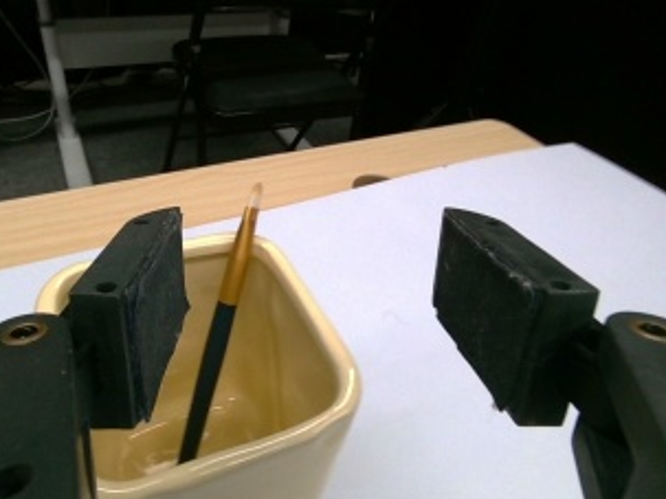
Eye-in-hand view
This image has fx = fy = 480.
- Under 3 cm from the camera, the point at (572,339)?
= No.
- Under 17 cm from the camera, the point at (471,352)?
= Yes.
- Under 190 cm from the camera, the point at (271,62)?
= Yes.
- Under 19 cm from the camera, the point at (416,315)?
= No.
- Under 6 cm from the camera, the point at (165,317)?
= No.
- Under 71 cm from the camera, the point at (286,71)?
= No.
